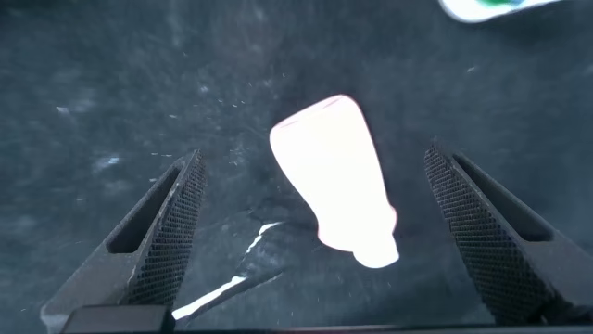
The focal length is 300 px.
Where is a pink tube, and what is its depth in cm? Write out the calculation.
Position in the image: (335, 181)
Edge pixels: (309, 205), (380, 169)
Apparent size = sqrt((380 - 309)^2 + (205 - 169)^2) = 80 px
Real size: about 4.8 cm
Distance from the camera = focal length * real size / apparent size = 300 * 4.8 / 80 = 18.0 cm
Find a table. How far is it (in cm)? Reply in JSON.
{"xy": [111, 84], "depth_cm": 16.2}
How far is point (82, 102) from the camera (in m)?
0.162
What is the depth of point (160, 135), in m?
0.174
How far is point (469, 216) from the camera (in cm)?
9.4
